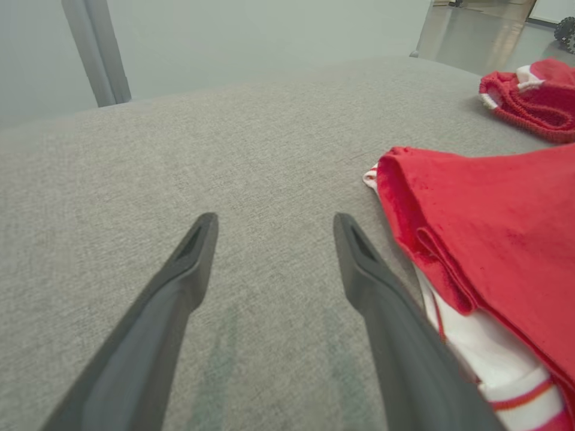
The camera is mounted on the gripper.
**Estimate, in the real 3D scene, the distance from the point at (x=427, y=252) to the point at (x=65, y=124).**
12.8in

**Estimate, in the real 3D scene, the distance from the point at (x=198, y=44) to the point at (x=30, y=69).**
12.7in

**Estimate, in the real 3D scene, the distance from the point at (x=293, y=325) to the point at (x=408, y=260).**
3.1in

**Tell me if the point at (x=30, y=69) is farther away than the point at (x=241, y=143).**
Yes

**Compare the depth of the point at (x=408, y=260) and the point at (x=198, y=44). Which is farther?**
The point at (x=198, y=44)

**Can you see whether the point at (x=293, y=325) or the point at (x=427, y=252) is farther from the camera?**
The point at (x=427, y=252)

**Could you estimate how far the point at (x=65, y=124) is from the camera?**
10.3in

